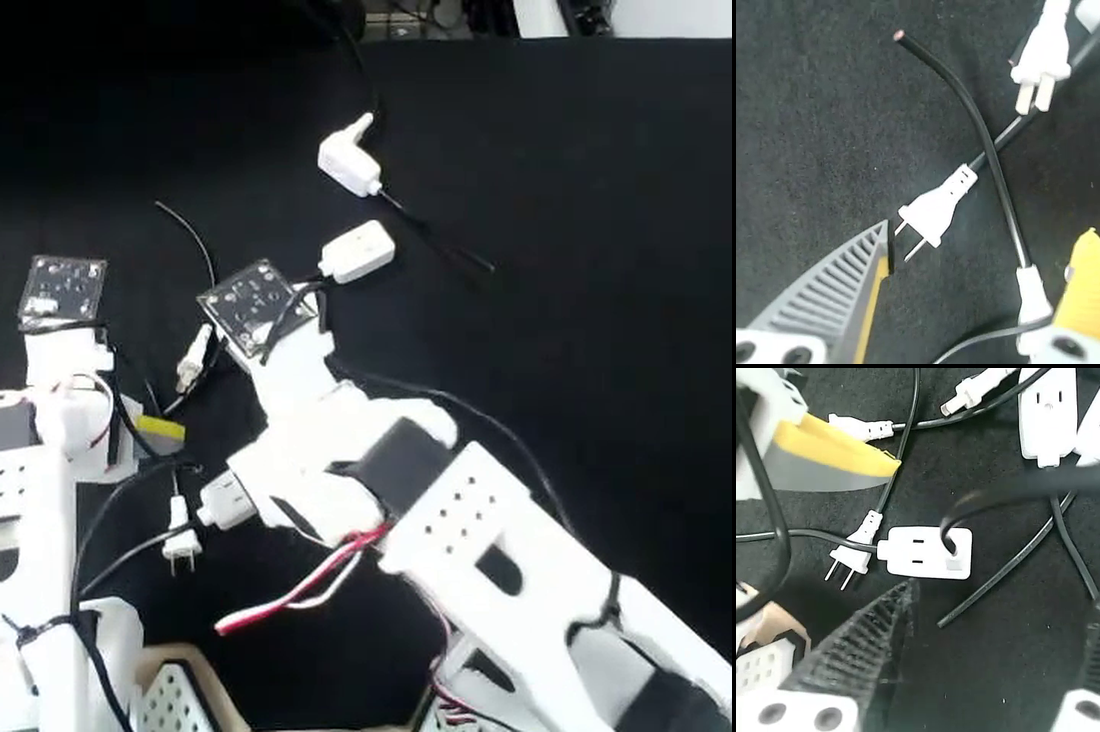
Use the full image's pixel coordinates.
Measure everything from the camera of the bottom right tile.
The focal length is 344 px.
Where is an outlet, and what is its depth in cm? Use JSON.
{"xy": [922, 553], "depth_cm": 20.0}
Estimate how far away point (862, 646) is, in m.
0.095
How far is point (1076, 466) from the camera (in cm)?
19.7
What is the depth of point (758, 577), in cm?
23.3
